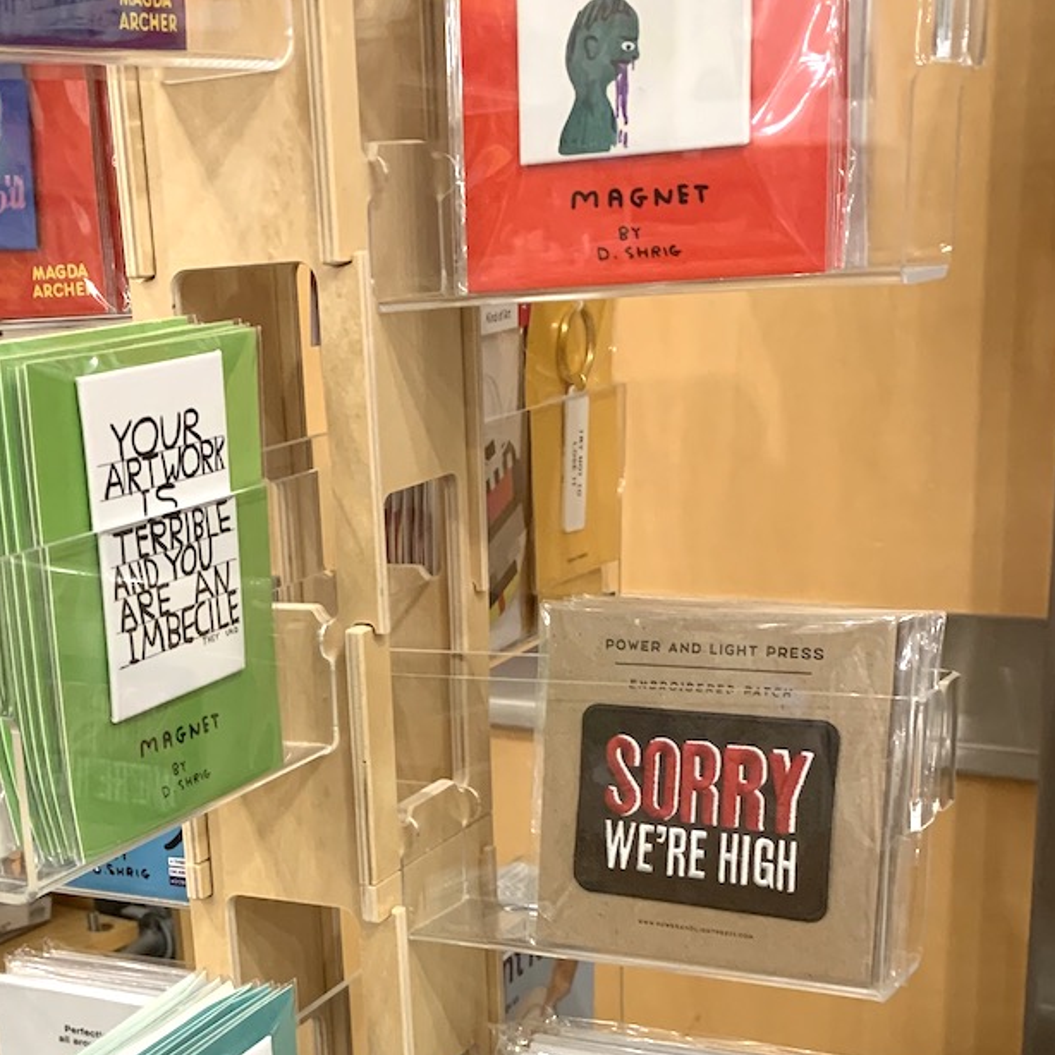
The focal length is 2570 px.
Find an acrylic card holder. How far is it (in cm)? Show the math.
Pixel: (672, 195)
Edges: (378, 172), (980, 59)
Size in pixels = sqrt((980 - 378)**2 + (172 - 59)**2) = 613 px
True size ~ 17.4 cm
Depth = focal length * true size / size in pixels = 2570 * 17.4 / 613 = 72.9 cm
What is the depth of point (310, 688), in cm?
79.7
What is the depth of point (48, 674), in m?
0.701
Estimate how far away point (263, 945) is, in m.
0.870
